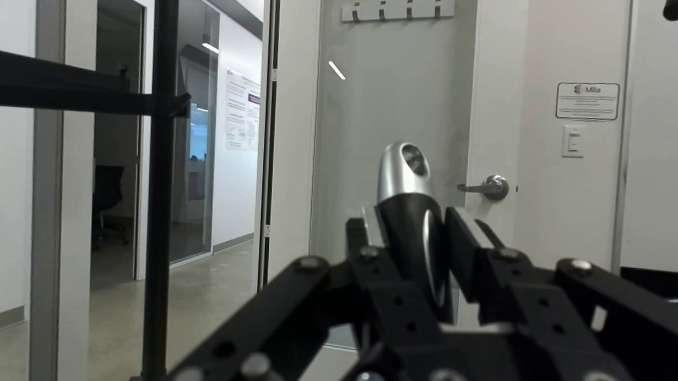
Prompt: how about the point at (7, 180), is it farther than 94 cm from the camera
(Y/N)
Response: Y.

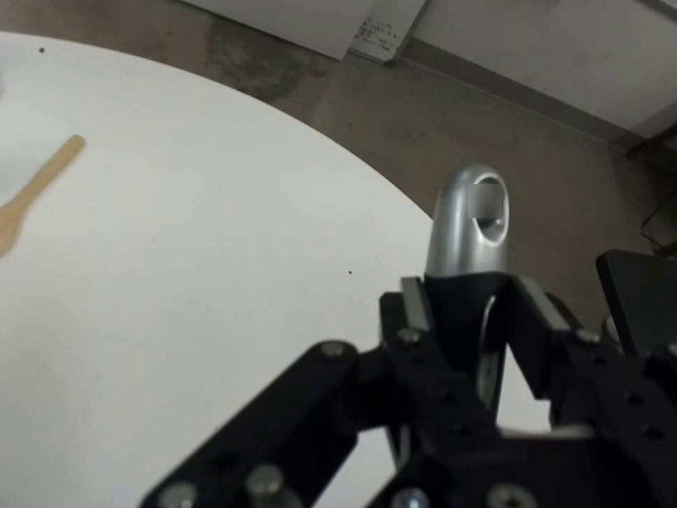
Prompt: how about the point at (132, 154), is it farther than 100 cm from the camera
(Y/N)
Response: N.

